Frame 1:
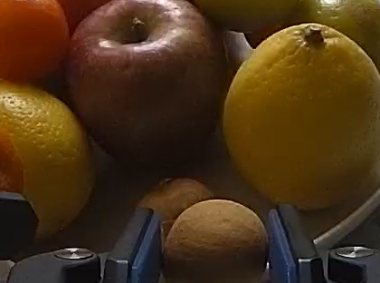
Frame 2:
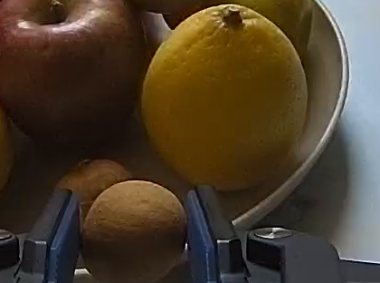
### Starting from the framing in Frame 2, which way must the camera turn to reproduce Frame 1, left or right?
left

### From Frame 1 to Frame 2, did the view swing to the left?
no

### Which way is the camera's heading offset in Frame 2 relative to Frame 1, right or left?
right

